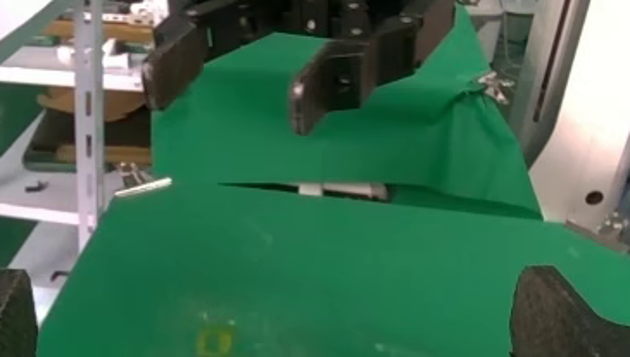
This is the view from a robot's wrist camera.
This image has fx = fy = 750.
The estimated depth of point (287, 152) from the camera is 147.8cm.
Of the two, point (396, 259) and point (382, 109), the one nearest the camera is point (396, 259).
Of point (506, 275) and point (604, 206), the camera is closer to point (506, 275).
